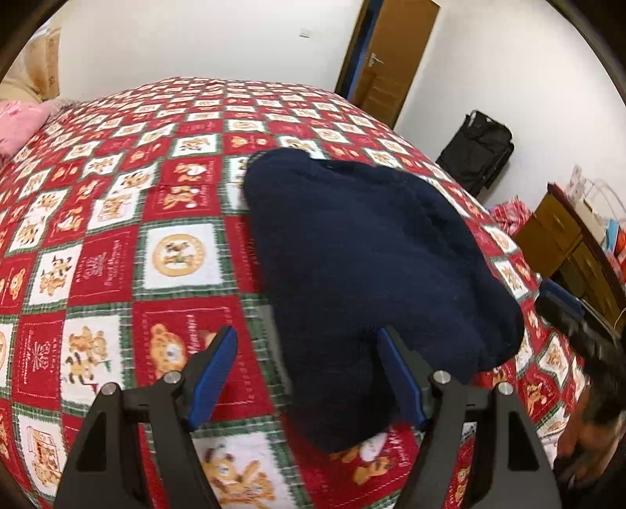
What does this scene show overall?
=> It shows a bedroom with a bed covered in a red, white and green patterned spread decorated with teddy bears, and a dark navy cloth item lying on it. Behind the bed are white walls, a brown door, a black bag and a wooden piece of furniture with drawers.
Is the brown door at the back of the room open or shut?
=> The brown door is partly open.
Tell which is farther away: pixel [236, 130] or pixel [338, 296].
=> pixel [236, 130]
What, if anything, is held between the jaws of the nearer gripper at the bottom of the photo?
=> Nothing is held between its jaws, which are spread apart above the bed.
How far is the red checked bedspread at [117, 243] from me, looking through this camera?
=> 7.6 inches
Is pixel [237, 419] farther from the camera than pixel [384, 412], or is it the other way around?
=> pixel [237, 419]
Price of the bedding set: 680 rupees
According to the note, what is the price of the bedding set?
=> The bedding set costs 680 rupees.
